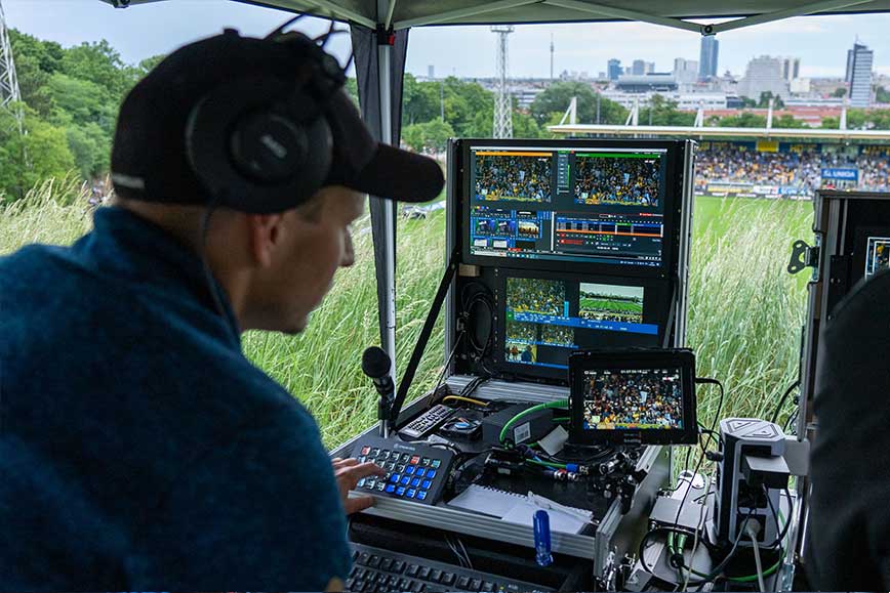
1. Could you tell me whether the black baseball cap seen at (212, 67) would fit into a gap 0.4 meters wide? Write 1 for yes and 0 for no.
1
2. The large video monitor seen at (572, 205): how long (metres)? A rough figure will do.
0.4 meters
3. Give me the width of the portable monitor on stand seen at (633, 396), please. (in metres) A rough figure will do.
0.2 meters
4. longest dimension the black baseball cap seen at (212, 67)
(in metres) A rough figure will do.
0.3 meters
